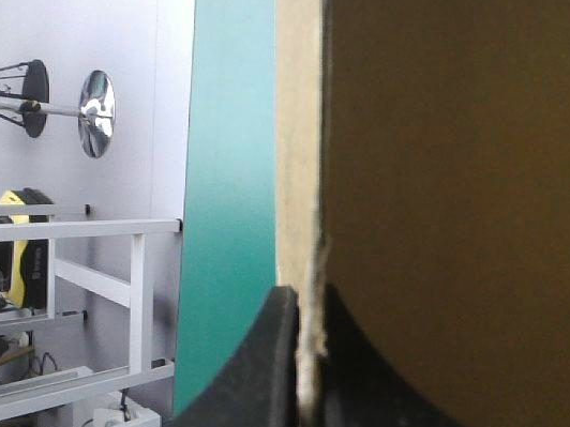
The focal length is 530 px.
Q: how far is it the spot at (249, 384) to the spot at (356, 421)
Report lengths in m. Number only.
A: 0.018
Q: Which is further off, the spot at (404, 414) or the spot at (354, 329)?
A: spot at (354, 329)
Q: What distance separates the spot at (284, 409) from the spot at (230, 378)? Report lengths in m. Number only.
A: 0.011
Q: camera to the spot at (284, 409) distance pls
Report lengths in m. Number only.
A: 0.074
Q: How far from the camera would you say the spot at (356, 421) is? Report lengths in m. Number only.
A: 0.069
